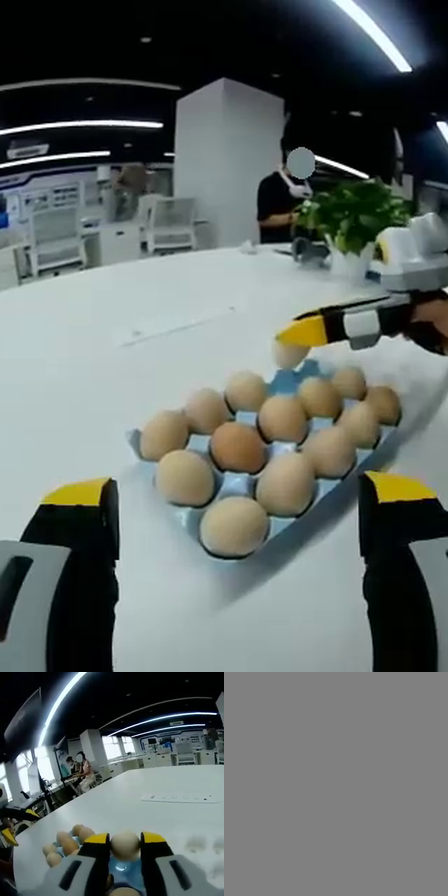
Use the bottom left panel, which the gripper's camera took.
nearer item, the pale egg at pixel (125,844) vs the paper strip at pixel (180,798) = The pale egg
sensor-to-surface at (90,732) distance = 3.87 meters
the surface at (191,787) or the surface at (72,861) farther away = The surface at (191,787)
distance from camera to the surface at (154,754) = 2.25 meters
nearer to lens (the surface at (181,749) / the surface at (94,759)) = The surface at (181,749)
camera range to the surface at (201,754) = 1.44 meters
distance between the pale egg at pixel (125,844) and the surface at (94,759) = 4.21 meters
